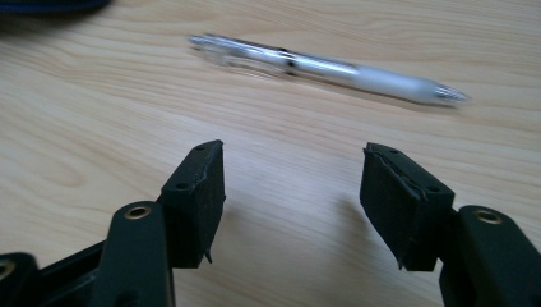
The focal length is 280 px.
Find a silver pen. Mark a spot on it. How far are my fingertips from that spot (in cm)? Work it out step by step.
Where the fingertips would meet: at (292, 169), depth ≈ 11.2 cm
Silver pen: at (234, 53), depth ≈ 15.1 cm
Forward = object depth - fingertip depth = 15.1 - 11.2 = 3.9 cm
Right of the fingertips ≈ -2.8 cm
Down from the fingertips ≈ -6.1 cm
Straight-line distance = sqrt(forward^2 + right^2 + down^2) = sqrt(3.9^2 + (-2.8)^2 + (-6.1)^2) = 7.8 cm
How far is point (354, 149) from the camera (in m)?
0.127
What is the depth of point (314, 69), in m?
0.143
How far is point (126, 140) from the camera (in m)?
0.132
